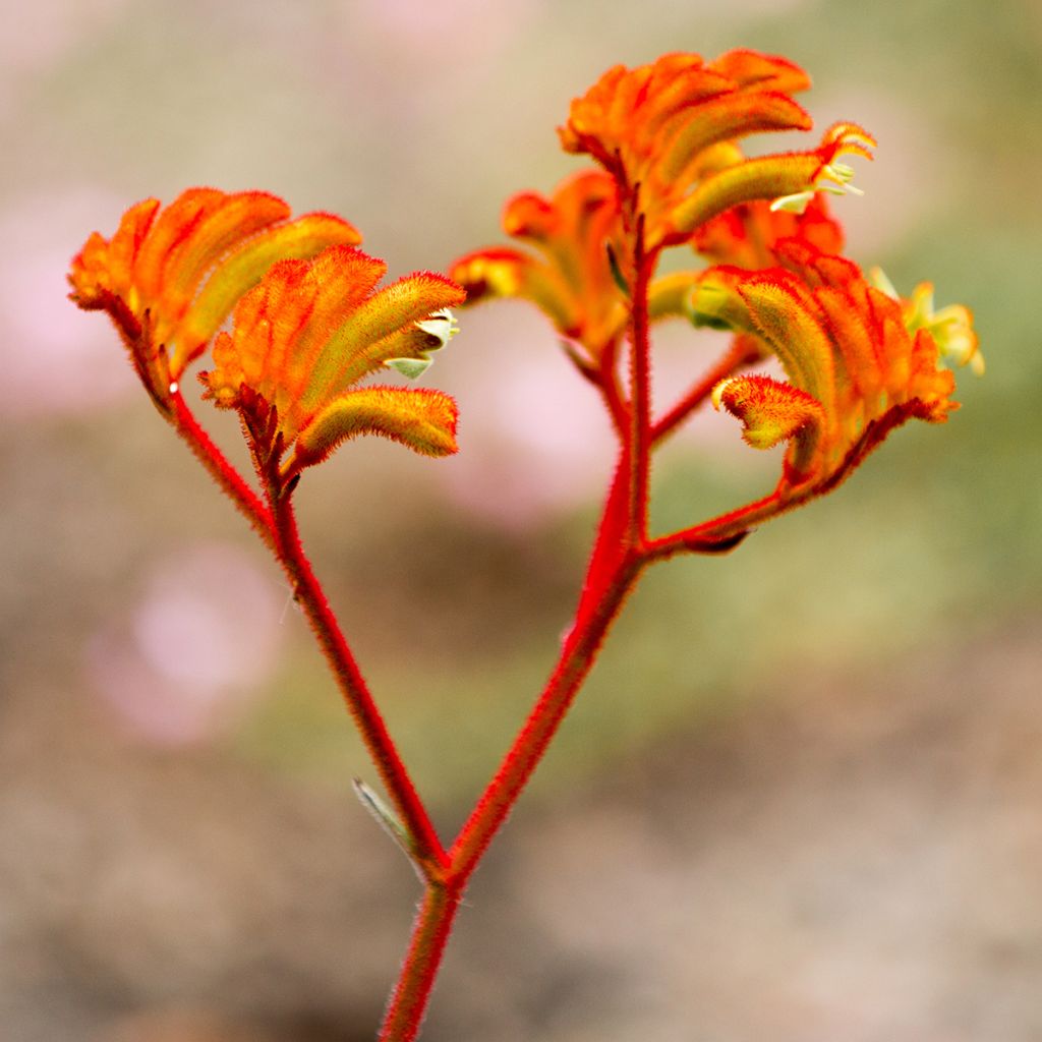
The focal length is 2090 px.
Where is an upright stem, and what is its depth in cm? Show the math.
Location: (355, 693)
Edge pixels: (274, 506), (440, 874)
Size in the image = √((440 − 274)² + (874 − 506)²) = 404 px
Physical size ≈ 4.9 cm
Depth = focal length × physical size / size in the image = 2090 × 4.9 / 404 = 25.3 cm
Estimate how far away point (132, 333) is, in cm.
25.3
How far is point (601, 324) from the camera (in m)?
0.298
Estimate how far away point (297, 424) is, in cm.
24.5
